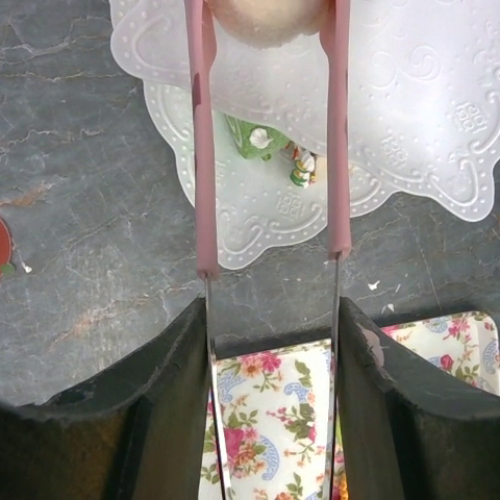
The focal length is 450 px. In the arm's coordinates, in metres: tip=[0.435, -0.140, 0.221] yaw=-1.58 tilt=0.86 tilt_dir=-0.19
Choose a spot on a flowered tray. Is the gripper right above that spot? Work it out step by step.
Flowered tray: at (273, 380)
Going straight down, the gripper lands at: (225, 267)
Gap right in the image: about 0.039 m
Gap up in the image: about -0.095 m
Image right, in the arm's axes = (cos(yaw), sin(yaw)) = (cos(-1.58), sin(-1.58)) = (-0.009, -1.000)
Image up, in the arm's axes = (-sin(yaw), cos(yaw)) = (1.000, -0.009)
Move = gap right * image right + gap up * image up = 0.039 * (-0.009, -1.000) + (-0.095) * (1.000, -0.009) = (-0.095, -0.038) m
Target = tip + move = (0.435, -0.140) + (-0.095, -0.038) = (0.340, -0.178) m
Distance to move = sqrt((-0.095)^2 + (-0.038)^2) = 0.102 m
Lined up (within 0.02 m)? 0.102 >= 0.02, so no
